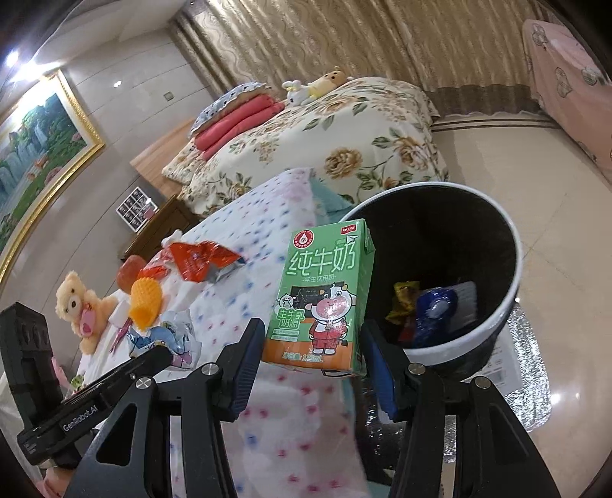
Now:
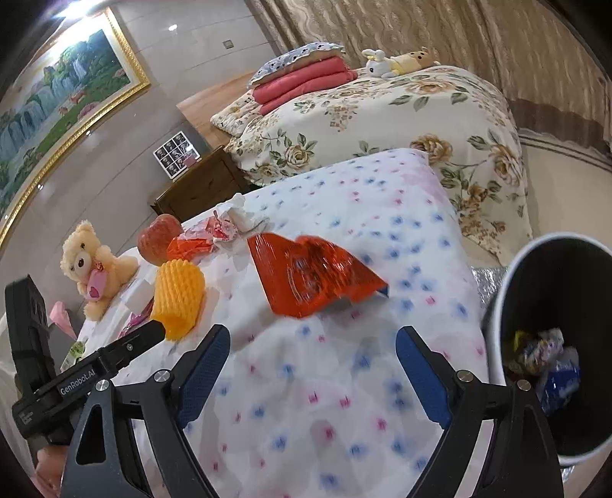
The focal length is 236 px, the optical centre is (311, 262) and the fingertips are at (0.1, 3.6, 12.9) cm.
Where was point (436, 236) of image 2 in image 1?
[279, 224]
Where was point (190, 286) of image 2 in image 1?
[152, 292]
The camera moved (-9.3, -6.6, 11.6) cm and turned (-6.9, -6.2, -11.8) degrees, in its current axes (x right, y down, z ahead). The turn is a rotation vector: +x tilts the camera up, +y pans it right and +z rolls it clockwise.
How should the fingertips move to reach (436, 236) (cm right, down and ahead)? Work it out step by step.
Match in image 1: (279, 224)
Lens distortion: too large to triangulate
Depth ≈ 17.0 cm
Right of the camera ≈ 10.0 cm
Down from the camera ≈ -2.1 cm
Offset = (right, down, depth) - fingertips = (10.0, -2.1, 17.0) - (0.1, 3.6, 12.9) = (9.9, -5.7, 4.1) cm
Between the fingers? no
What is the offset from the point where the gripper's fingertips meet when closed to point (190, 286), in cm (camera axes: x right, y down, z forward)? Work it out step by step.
Match in image 1: (152, 292)
Lens distortion: too large to triangulate
Depth ≈ 21.9 cm
Right of the camera ≈ -12.4 cm
Down from the camera ≈ 2.4 cm
Offset = (right, down, depth) - fingertips = (-12.4, 2.4, 21.9) - (0.1, 3.6, 12.9) = (-12.5, -1.2, 9.0) cm
Between the fingers? no
